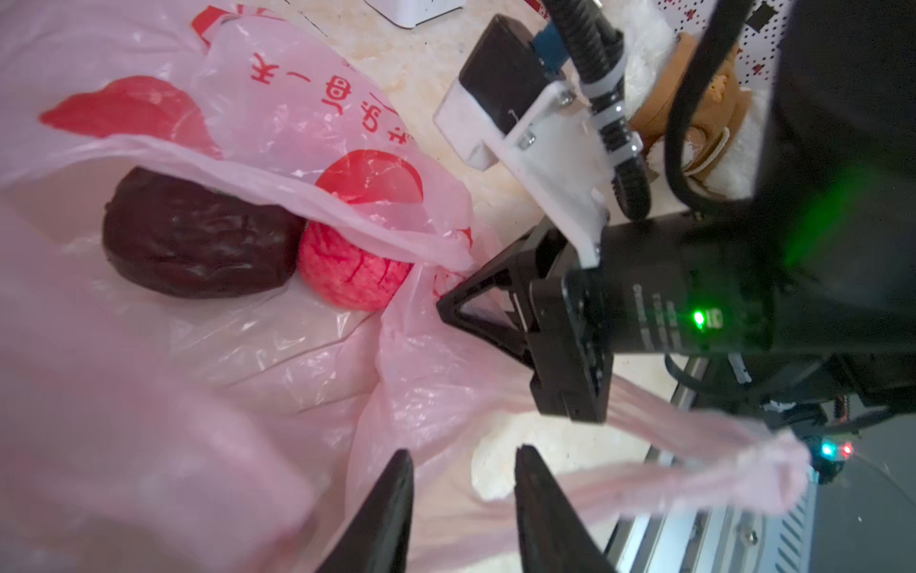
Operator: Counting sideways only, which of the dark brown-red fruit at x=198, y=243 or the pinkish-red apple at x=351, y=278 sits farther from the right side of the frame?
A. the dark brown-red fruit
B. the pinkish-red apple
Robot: A
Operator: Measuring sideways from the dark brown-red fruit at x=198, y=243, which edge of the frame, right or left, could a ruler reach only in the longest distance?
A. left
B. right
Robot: B
